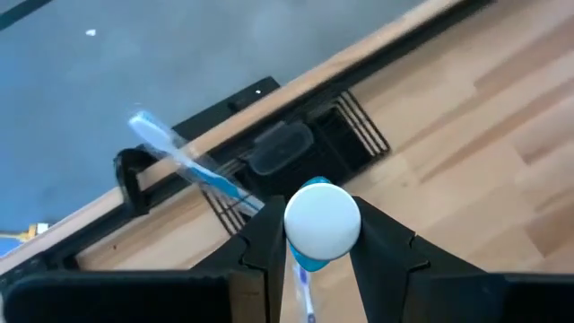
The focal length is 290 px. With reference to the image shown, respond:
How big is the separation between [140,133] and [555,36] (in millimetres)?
462

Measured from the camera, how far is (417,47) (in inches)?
13.82

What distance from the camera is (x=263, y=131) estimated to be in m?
0.342

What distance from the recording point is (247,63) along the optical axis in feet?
4.168

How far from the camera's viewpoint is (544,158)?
1.079 ft

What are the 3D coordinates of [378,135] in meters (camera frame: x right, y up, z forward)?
(0.106, 0.034, 0.342)

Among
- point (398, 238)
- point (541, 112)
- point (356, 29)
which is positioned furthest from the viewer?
point (356, 29)

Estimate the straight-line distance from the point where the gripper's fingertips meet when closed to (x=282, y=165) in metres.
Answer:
0.146

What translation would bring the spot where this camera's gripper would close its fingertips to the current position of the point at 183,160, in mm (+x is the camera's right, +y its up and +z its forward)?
(-90, 22, 110)

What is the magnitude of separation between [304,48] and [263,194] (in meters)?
1.086

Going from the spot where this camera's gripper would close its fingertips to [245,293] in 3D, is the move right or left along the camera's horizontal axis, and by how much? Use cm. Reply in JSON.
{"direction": "left", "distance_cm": 1.7}

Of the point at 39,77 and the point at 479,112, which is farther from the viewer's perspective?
the point at 39,77

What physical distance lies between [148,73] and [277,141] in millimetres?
1279

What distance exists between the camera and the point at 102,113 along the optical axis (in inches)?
51.23

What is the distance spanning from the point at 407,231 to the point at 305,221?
0.028 m

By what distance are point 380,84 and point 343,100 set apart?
0.050 meters

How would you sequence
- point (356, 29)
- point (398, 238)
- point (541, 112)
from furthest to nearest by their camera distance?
point (356, 29)
point (541, 112)
point (398, 238)

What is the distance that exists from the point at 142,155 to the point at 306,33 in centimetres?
110.0

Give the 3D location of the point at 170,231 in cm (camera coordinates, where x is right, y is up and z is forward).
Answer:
(-14.2, -8.1, 34.8)

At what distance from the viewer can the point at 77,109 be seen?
1313mm

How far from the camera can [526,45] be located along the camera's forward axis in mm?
344

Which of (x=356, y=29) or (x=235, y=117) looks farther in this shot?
(x=356, y=29)

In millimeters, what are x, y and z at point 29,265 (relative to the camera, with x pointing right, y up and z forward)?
(-302, -117, 334)

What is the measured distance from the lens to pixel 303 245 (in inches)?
3.28

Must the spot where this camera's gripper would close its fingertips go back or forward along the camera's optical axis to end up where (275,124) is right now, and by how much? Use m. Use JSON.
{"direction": "forward", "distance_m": 0.230}

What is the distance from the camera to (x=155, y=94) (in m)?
1.289

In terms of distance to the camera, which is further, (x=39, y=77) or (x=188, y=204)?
(x=39, y=77)
